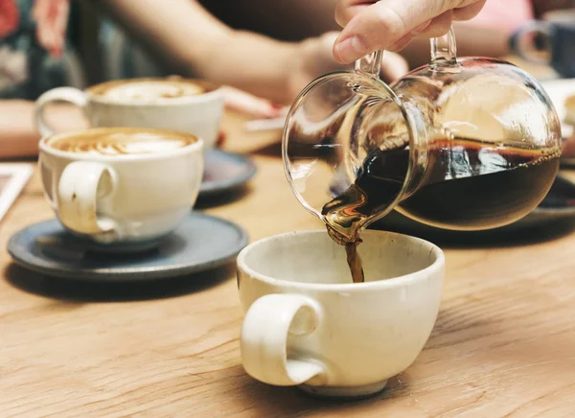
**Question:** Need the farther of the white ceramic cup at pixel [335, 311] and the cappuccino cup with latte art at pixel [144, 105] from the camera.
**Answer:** The cappuccino cup with latte art, I'd say.

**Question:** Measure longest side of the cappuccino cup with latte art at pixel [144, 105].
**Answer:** Probably 131mm.

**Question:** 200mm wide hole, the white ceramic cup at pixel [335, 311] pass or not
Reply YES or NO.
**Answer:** YES.

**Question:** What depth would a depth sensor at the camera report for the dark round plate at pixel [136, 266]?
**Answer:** That's 706mm.

